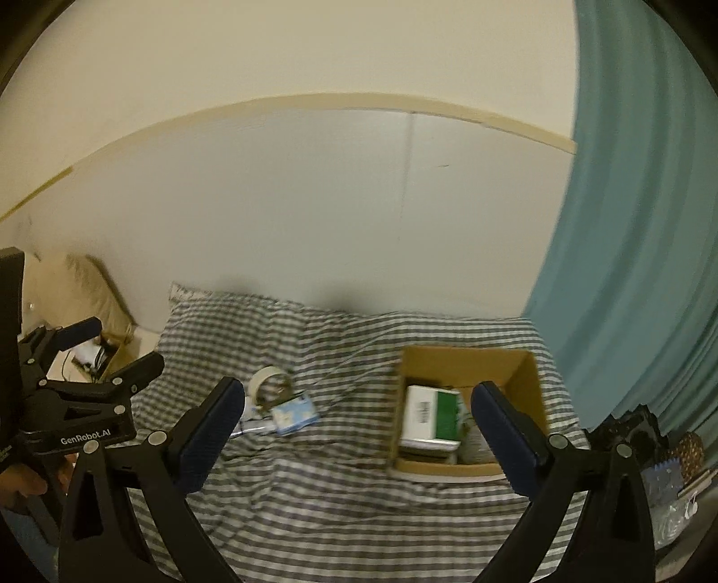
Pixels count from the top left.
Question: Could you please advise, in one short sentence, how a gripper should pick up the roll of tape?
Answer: Grip the roll gently by its outer edges and lift it straight up.

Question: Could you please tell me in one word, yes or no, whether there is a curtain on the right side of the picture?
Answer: Yes

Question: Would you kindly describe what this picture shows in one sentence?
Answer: A wide-angle view past black gripper jaws shows a checkered cloth with a roll of tape, a small blue packet and an open cardboard box holding a few items, with a pale wall behind and a blue-green curtain on the right.

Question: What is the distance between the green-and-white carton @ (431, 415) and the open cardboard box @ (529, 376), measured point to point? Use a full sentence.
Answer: The real-world distance between the green-and-white carton @ (431, 415) and the open cardboard box @ (529, 376) is approximately 18.0 centimetres.

